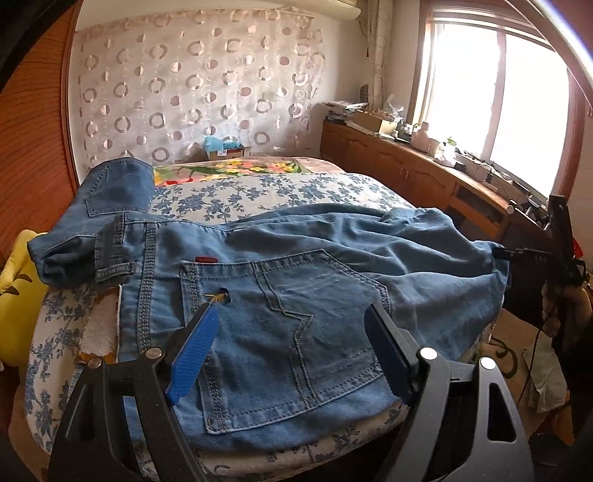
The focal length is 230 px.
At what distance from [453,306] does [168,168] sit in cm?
135.5

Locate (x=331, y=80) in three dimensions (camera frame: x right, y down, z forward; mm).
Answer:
(397, -1643, 1754)

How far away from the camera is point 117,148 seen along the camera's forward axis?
136.2cm

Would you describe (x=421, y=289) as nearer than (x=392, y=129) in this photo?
Yes

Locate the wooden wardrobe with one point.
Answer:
(33, 129)

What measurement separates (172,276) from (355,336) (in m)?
0.162

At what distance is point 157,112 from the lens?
1363 millimetres

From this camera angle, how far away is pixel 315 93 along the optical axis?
1.783 metres

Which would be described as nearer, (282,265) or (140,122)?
(282,265)

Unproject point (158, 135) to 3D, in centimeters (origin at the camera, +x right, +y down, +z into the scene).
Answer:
(-108.7, -93.9, 148.8)

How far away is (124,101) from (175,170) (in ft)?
3.327

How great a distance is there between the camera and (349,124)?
1746mm

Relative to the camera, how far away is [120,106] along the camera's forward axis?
3.818ft

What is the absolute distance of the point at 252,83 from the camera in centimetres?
154.4

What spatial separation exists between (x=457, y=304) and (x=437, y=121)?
197.6 centimetres

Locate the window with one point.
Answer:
[492, 96]

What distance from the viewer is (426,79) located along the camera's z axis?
1284 millimetres

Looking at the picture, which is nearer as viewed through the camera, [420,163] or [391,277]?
[391,277]

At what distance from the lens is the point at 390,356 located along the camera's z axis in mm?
77

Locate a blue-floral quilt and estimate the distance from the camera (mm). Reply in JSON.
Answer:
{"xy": [259, 189], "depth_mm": 410}
